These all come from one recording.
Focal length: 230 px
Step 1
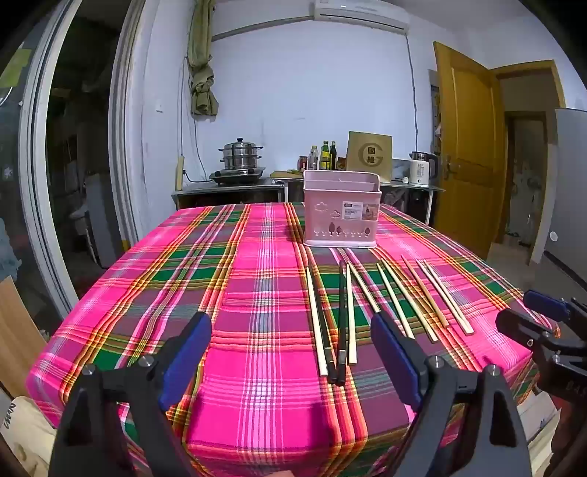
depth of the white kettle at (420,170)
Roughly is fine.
Close to 1.3 m.

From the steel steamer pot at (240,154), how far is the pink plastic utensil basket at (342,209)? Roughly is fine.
1.2 m

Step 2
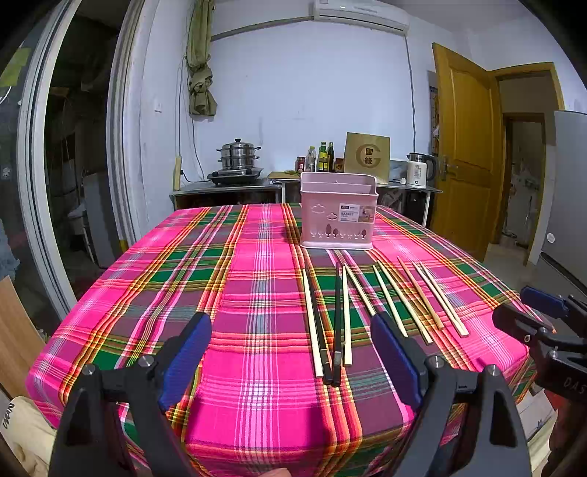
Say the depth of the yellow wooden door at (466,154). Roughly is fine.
Depth: 1.3 m.

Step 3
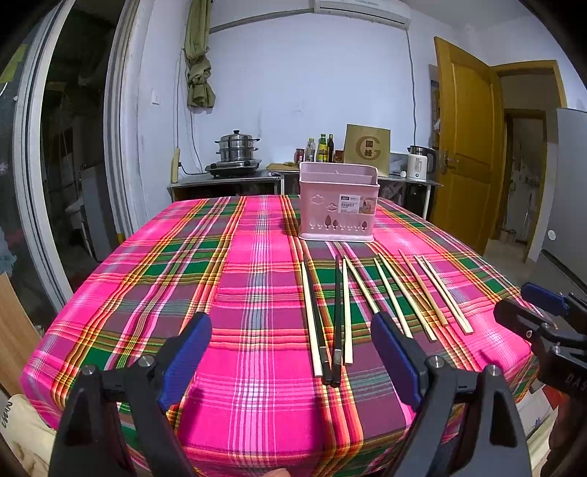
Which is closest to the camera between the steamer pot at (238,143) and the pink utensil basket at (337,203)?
The pink utensil basket.

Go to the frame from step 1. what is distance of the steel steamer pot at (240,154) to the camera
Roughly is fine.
It's roughly 1.4 m from the lens.

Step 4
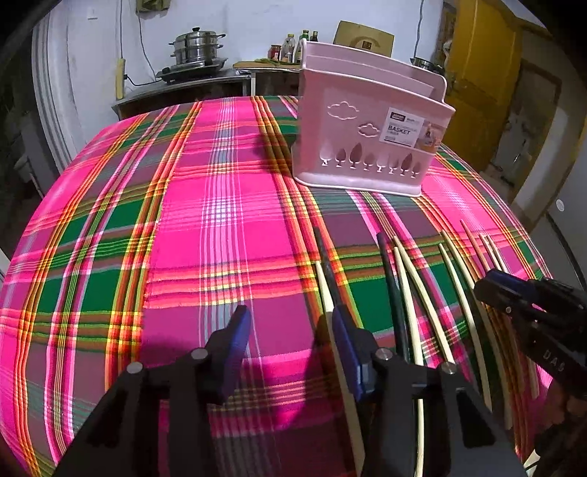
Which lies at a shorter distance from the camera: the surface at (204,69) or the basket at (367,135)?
The basket at (367,135) is closest.

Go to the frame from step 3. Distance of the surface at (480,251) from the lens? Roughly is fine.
1.6 m.

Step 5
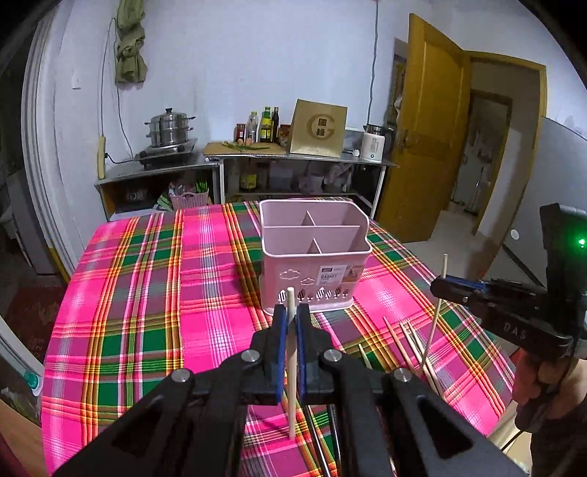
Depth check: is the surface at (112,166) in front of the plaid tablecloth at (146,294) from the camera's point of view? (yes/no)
no

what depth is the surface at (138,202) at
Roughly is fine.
That's 1.1 m.

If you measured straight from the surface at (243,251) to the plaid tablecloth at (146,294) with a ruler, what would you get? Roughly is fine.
That's roughly 0.2 m.

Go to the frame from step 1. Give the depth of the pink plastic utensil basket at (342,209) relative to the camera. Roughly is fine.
Roughly 0.4 m from the viewpoint.

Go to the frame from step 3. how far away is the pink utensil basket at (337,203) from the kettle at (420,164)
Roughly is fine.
It comes to 1.2 m.

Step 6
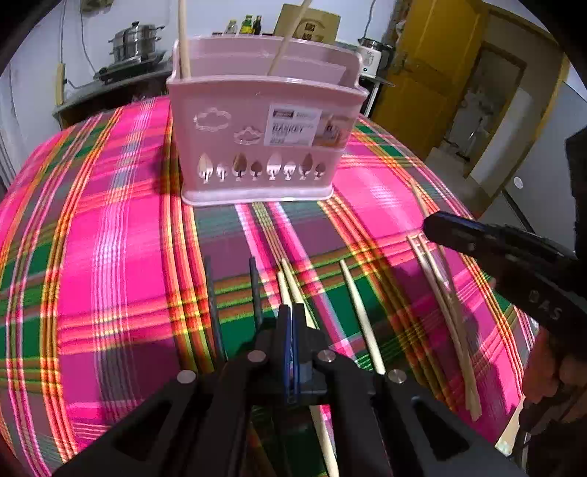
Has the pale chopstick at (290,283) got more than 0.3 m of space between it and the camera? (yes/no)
no

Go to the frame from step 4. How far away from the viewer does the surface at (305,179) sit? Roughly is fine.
That's 0.2 m.

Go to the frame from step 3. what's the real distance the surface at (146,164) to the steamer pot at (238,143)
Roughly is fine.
0.6 m

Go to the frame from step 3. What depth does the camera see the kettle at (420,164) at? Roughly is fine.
I'd estimate 1.3 m.

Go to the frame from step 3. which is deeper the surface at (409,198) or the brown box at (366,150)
That's the surface at (409,198).

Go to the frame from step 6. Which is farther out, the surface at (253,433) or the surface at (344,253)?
It's the surface at (344,253).

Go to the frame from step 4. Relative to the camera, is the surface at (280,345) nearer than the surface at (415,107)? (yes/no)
yes

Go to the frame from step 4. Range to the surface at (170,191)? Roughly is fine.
Roughly 0.2 m from the viewpoint.

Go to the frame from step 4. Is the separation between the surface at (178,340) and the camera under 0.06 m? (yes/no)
no

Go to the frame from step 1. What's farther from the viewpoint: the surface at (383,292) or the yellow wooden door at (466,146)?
I'd go with the yellow wooden door at (466,146).

